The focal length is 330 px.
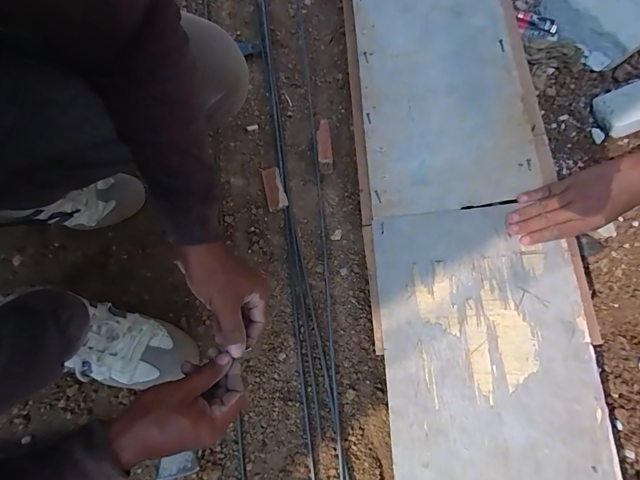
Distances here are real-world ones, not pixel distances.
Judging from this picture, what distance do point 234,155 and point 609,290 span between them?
0.70m

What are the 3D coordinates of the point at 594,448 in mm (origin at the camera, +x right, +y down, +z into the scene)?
(320, 243, 386)

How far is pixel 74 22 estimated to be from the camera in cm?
25.8

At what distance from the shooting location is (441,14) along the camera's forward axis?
57.0cm

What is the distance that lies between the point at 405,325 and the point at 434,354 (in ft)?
0.17

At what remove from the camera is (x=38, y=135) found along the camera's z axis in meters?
0.38

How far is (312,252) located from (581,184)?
15.48 inches

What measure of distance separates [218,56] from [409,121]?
30.4 centimetres

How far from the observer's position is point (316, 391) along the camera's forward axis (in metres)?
0.53

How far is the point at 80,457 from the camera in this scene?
0.914 ft

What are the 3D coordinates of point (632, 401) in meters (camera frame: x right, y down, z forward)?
(0.482, 0.250, 0.513)

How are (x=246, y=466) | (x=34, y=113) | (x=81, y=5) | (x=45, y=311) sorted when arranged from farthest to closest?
(x=246, y=466) > (x=45, y=311) > (x=34, y=113) > (x=81, y=5)

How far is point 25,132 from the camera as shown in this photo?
0.37 metres

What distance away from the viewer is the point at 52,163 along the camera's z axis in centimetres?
42.9

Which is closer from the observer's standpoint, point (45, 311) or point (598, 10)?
point (45, 311)

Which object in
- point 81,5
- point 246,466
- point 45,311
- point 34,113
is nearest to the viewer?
point 81,5

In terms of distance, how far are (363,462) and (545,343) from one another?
0.31m

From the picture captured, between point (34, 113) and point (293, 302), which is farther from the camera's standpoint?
point (293, 302)

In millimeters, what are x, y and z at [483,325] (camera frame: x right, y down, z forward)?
(219, 115, 446)

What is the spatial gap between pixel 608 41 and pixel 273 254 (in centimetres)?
74.6

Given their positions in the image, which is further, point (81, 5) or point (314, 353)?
point (314, 353)

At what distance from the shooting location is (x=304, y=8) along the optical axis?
753 millimetres

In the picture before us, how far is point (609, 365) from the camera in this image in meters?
0.53
